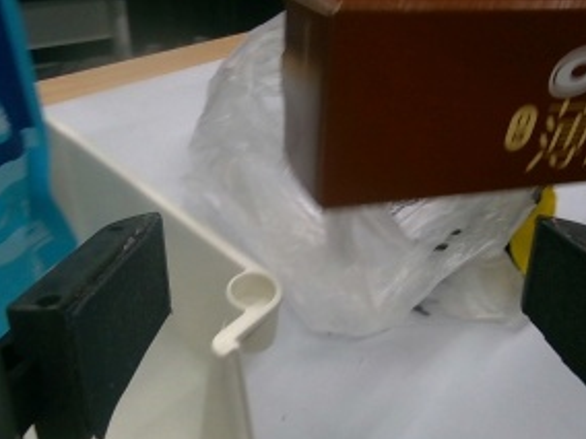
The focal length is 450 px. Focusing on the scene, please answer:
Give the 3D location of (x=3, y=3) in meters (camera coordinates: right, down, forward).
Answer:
(-0.111, -0.083, 0.173)

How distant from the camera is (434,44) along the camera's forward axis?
0.343ft

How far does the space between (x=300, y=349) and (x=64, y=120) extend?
29.2 centimetres

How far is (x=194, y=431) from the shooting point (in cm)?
19.3

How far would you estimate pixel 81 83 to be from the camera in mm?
474

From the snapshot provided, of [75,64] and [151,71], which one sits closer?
[151,71]

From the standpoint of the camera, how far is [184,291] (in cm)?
19.8

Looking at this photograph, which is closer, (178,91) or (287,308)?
(287,308)

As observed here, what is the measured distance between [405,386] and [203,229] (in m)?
0.13

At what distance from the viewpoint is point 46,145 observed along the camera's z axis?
0.21 metres

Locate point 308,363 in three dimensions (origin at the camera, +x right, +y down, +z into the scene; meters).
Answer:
(0.008, 0.072, 0.225)

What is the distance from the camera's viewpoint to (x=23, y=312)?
0.06 meters

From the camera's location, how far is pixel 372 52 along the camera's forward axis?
104 mm

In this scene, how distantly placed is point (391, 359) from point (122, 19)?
5.764 ft

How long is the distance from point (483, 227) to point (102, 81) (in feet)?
1.36

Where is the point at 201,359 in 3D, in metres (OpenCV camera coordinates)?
(-0.043, 0.066, 0.214)

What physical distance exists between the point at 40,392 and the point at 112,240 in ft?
0.09

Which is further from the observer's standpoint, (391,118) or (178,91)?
(178,91)

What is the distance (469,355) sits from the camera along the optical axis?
23.8 centimetres

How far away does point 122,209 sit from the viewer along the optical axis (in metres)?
0.20

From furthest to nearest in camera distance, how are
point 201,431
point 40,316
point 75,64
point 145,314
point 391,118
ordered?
point 75,64 > point 201,431 > point 391,118 > point 145,314 > point 40,316

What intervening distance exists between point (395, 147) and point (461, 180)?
0.083ft

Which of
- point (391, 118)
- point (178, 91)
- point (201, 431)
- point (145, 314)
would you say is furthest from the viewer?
point (178, 91)
